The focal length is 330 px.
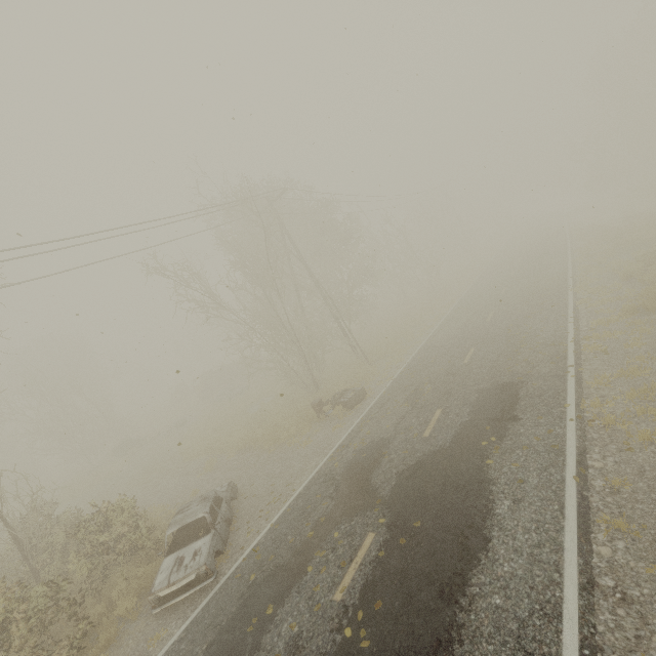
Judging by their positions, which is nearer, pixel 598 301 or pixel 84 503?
pixel 598 301

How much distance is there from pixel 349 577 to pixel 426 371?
9596 millimetres

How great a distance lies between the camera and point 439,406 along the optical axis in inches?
440

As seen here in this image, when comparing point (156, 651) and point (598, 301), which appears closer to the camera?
point (156, 651)

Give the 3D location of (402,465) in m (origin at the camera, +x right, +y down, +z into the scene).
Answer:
(2.05, 3.80, 9.04)

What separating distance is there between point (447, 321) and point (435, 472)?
47.5ft

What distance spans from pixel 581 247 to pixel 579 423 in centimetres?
2189

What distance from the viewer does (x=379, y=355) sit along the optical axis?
20.8 m

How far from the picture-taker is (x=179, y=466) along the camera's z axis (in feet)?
63.4

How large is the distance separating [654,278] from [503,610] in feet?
46.6

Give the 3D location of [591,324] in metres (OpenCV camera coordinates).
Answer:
(9.94, -0.14, 12.35)

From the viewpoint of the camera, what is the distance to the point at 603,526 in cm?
550

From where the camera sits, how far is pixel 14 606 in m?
7.66

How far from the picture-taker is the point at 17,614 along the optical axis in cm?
740

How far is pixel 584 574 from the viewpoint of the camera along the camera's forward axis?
4.91 m

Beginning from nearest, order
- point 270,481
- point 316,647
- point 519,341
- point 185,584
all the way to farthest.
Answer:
1. point 316,647
2. point 185,584
3. point 270,481
4. point 519,341

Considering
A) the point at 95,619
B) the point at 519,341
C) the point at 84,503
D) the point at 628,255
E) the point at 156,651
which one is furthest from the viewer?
the point at 84,503

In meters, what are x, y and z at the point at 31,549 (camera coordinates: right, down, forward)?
(-11.06, 8.27, 12.23)

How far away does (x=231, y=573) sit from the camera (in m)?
8.29

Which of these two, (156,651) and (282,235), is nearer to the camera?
(156,651)
